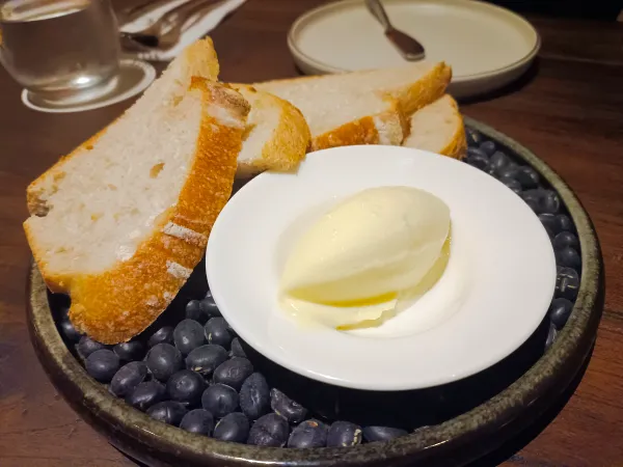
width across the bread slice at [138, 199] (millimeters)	62
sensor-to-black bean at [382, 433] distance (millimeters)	238
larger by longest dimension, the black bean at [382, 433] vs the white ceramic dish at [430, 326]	white ceramic dish
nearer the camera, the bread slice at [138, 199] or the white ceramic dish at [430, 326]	white ceramic dish
